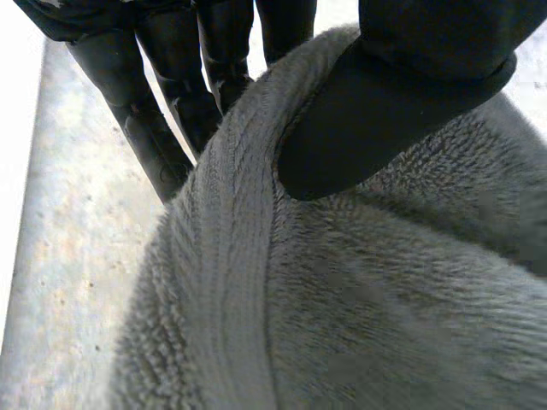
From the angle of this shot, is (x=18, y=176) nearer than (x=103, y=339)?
No

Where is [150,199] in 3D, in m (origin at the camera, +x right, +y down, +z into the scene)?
(-0.209, -0.014, 0.568)

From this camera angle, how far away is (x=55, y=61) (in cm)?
69.5

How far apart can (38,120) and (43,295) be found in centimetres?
34.4

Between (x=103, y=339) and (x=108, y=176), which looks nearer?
(x=103, y=339)

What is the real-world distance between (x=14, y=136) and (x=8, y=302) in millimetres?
311

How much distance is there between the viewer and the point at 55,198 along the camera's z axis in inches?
22.27

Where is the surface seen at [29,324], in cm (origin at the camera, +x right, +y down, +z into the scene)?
(-35.4, 16.9, 48.1)

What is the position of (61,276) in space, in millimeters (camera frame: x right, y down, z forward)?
(-327, 105, 511)

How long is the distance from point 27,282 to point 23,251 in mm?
53

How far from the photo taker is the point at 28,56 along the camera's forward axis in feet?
2.285

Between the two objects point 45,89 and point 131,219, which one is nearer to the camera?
point 131,219

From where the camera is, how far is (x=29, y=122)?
0.629 m

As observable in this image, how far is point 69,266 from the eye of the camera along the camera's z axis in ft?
1.698

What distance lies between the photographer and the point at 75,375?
454 millimetres

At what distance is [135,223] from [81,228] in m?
0.087

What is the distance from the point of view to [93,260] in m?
0.522

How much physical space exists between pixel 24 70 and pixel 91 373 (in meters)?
0.615

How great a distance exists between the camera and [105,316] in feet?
1.600

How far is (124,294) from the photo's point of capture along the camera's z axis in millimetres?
501

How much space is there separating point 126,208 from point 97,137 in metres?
0.167
